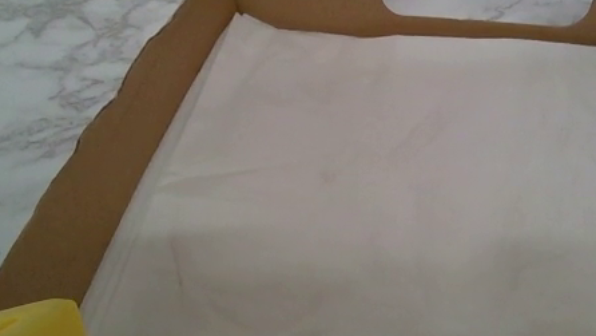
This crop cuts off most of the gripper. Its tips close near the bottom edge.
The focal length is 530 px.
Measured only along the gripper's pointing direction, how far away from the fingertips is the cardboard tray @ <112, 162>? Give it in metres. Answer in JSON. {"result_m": 0.063}
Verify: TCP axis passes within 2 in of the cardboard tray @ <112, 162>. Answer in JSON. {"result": false}
